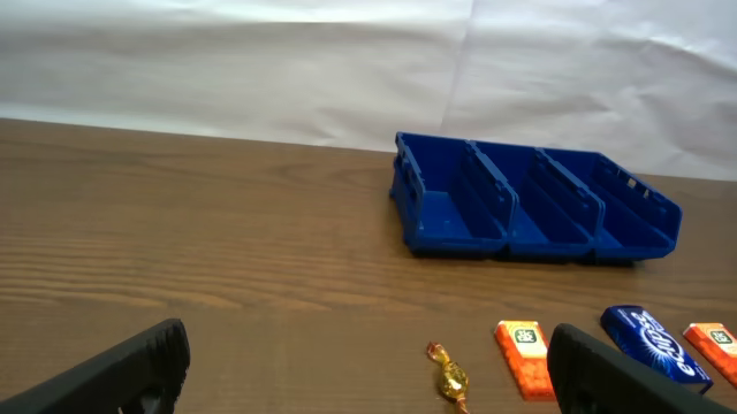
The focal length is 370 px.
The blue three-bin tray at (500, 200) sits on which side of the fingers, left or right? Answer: Right, as far as I can tell.
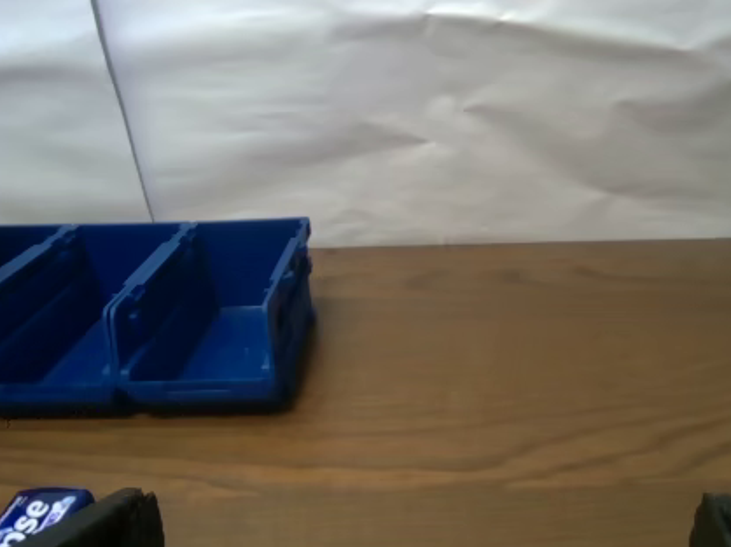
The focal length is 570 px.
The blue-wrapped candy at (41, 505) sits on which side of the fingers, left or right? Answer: Left, as far as I can tell.
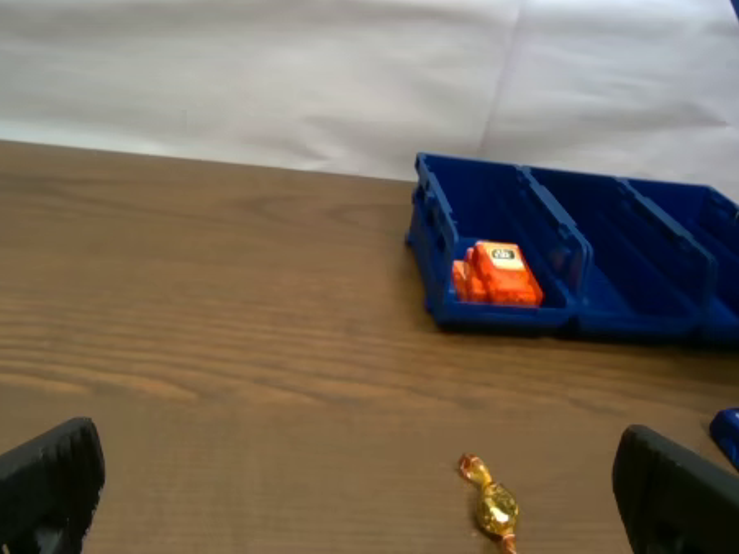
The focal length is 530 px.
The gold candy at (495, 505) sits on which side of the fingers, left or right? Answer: Right, as far as I can tell.
